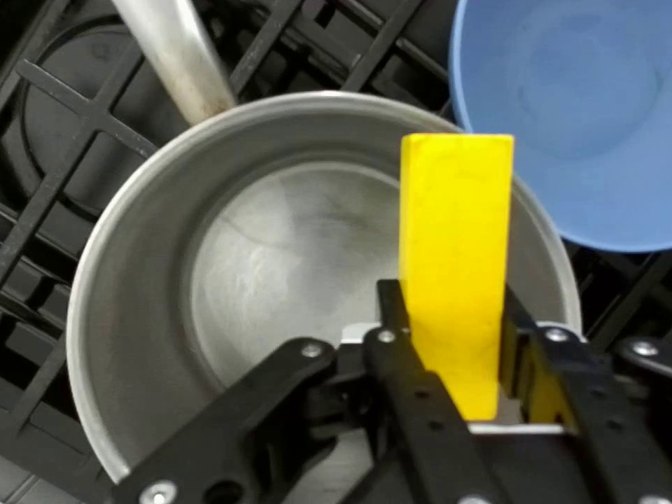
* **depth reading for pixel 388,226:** 27.7 centimeters
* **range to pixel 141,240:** 21.1 centimeters
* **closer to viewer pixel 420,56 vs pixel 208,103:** pixel 208,103
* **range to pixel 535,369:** 12.1 centimeters
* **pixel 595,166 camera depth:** 27.6 centimeters
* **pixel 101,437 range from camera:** 19.2 centimeters
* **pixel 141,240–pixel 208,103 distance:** 6.4 centimeters
